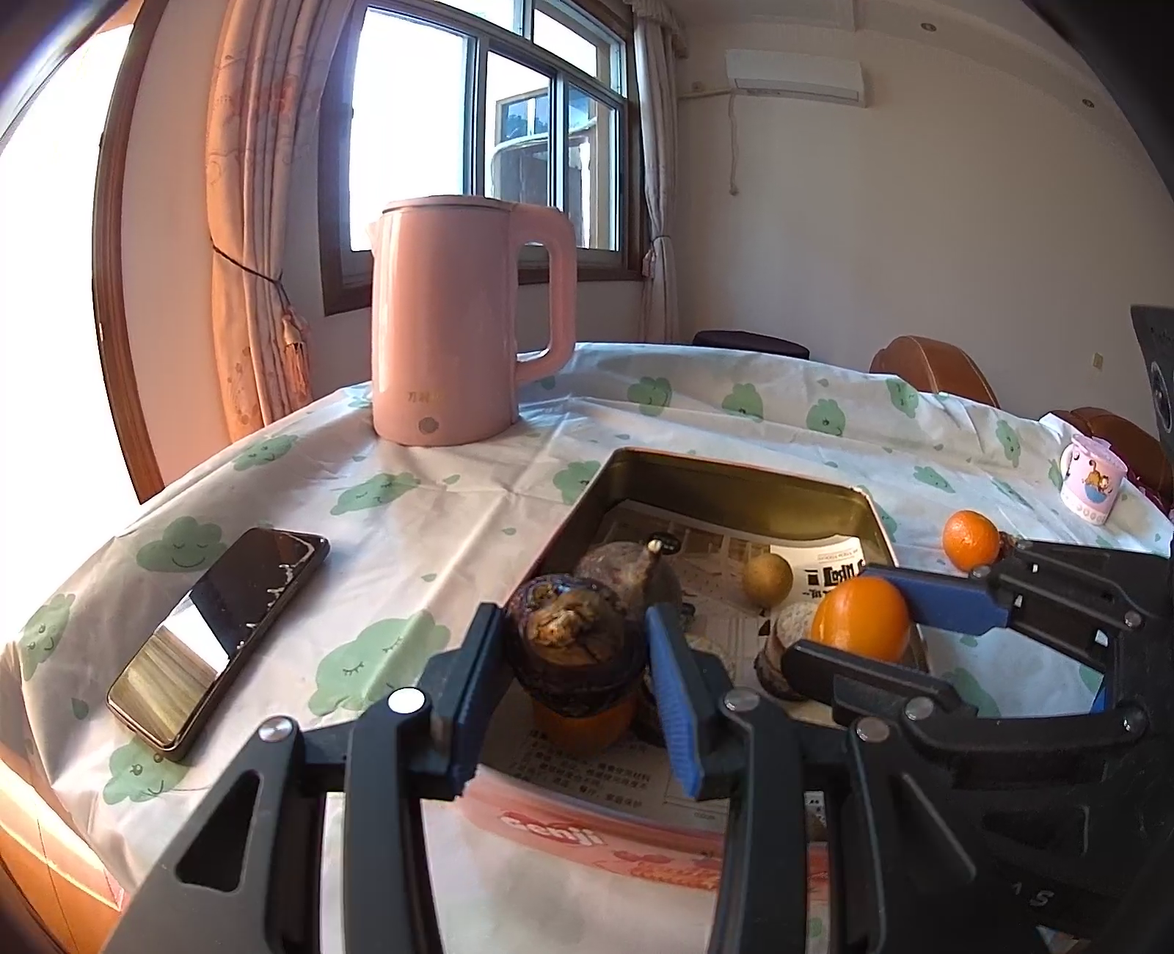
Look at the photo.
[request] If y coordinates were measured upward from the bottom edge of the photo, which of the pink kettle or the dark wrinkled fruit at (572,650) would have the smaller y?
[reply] the dark wrinkled fruit
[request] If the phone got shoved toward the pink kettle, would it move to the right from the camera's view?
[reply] yes
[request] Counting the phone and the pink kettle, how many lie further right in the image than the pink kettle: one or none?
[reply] none
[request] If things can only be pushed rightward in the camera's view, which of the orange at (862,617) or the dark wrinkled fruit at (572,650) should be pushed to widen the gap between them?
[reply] the orange
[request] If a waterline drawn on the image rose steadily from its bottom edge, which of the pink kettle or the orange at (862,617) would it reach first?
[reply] the orange
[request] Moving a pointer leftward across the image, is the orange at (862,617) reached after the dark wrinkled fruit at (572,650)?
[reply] no
